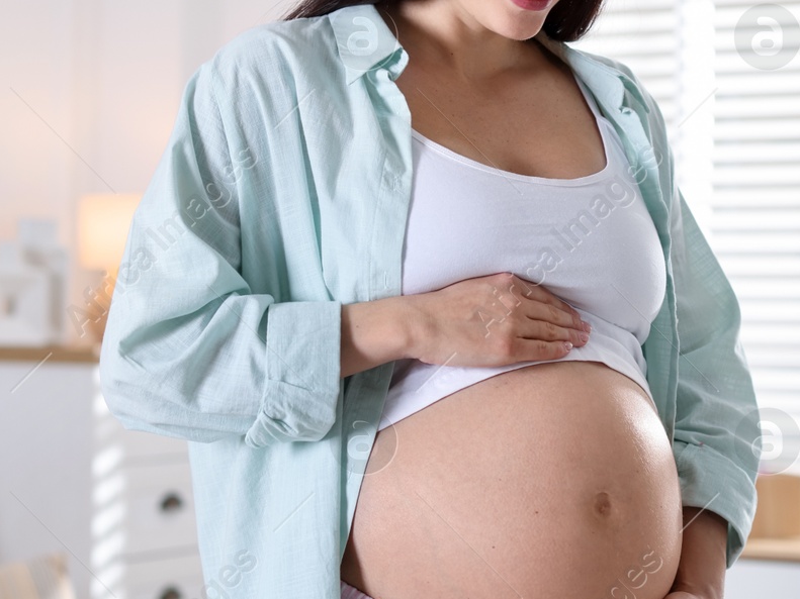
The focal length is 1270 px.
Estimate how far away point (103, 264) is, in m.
2.65
